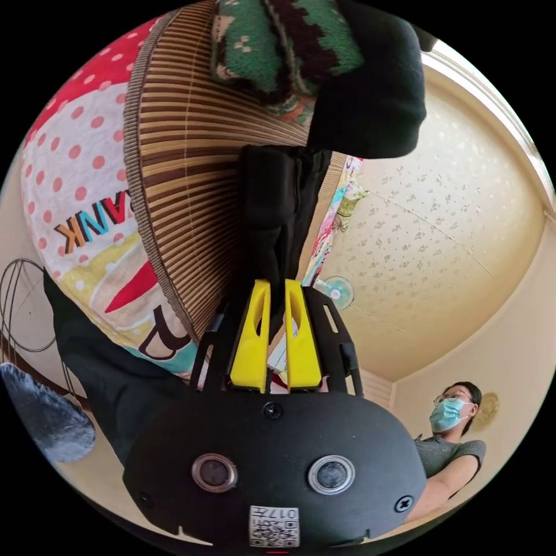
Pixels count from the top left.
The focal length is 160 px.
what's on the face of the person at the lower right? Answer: It's a light blue face mask, worn along with glasses.
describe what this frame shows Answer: A fisheye view past a black gripper with yellow jaws shows a slatted mat, polka-dot printed fabric, some dark and camo-patterned cloth, and a masked person in a room with patterned wallpaper.
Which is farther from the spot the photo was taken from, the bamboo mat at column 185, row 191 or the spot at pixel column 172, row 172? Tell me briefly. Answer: The bamboo mat at column 185, row 191, I'd say.
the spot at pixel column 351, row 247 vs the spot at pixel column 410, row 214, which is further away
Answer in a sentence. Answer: I'd go with the spot at pixel column 351, row 247.
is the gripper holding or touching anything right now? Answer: There's a black item right at the tips of the yellow jaws, but I can't tell for sure whether they're gripping it.
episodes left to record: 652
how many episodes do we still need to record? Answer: There are 652 episodes left to record.
